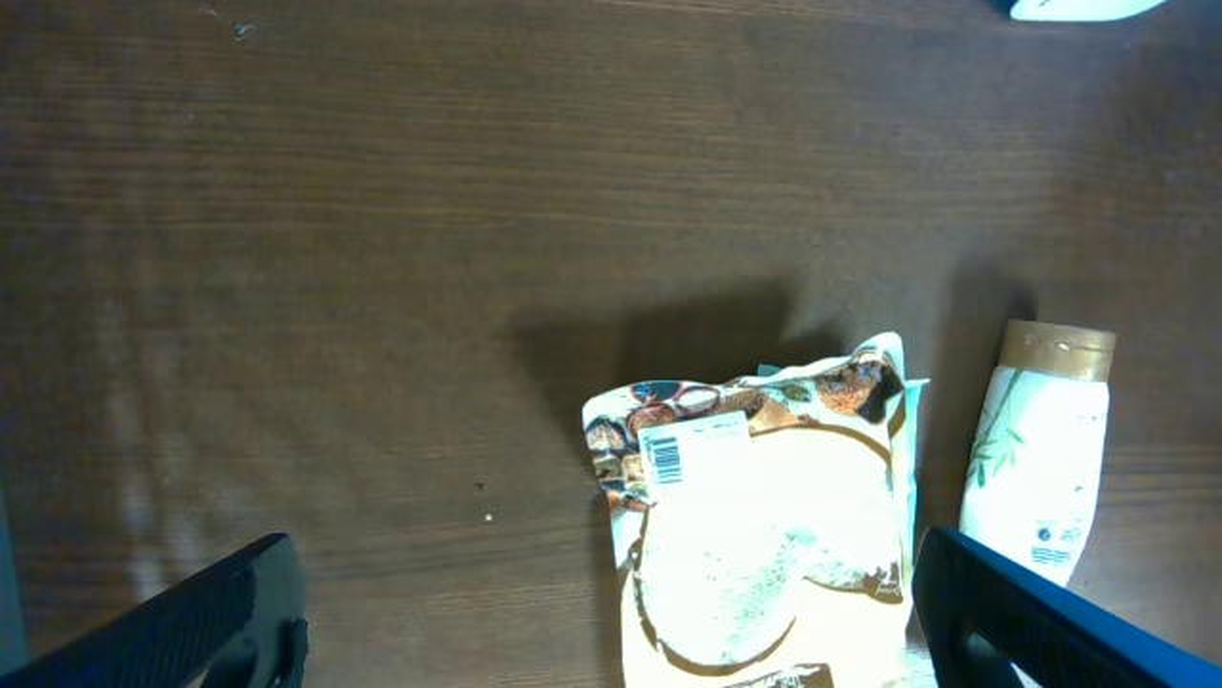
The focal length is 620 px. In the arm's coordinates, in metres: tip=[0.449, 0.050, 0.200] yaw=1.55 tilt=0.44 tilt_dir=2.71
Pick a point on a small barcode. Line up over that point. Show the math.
Small barcode: pixel (669, 467)
Where the gripper would land: (529, 393)
Error right in the picture ≈ 0.061 m
Error up in the picture ≈ -0.030 m
Picture right, in the arm's axes = (cos(yaw), sin(yaw)) = (cos(1.55), sin(1.55)) = (0.021, 1.000)
Picture up, in the arm's axes = (-sin(yaw), cos(yaw)) = (-1.000, 0.021)
Move = error right * picture right + error up * picture up = 0.061 * (0.021, 1.000) + (-0.030) * (-1.000, 0.021) = (0.031, 0.060) m
New position = tip + move = (0.449, 0.050) + (0.031, 0.060) = (0.480, 0.110) m
Length of the move = sqrt(0.031^2 + 0.060^2) = 0.068 m
Lined up to begin with (within 0.02 m)? 0.068 >= 0.02, so no
